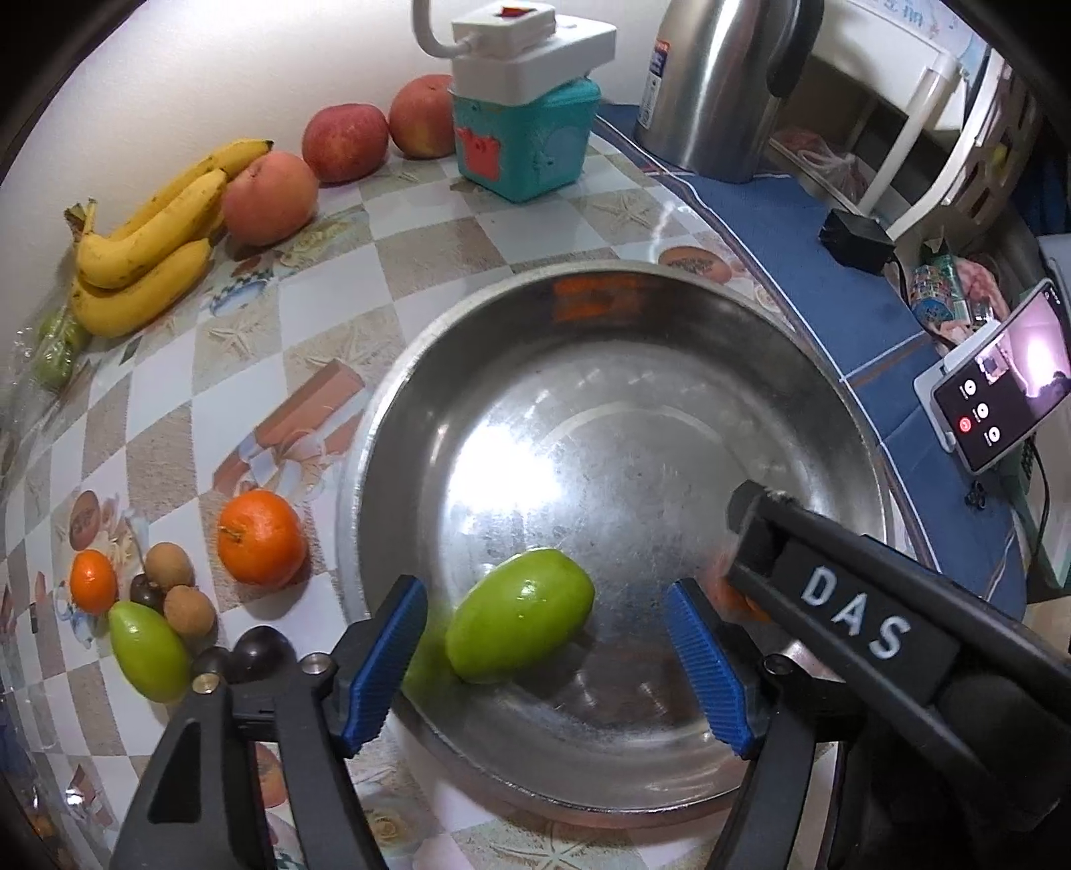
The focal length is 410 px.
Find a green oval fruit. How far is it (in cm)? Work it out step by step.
Position in the image: (533, 602)
Edges: (486, 575), (545, 656)
Size in pixels = √((545 - 486)² + (656 - 575)²) = 100 px
Physical size ≈ 3.3 cm
Distance from the camera = focal length × physical size / size in pixels = 410 × 3.3 / 100 = 13.5 cm
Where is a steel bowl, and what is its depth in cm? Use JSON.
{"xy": [582, 409], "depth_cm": 18.4}
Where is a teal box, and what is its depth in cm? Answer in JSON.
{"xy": [522, 152], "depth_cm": 19.5}
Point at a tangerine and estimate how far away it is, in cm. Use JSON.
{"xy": [262, 548], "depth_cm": 12.4}
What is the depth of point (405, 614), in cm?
9.5
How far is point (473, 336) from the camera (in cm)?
16.5
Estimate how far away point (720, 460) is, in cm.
18.1
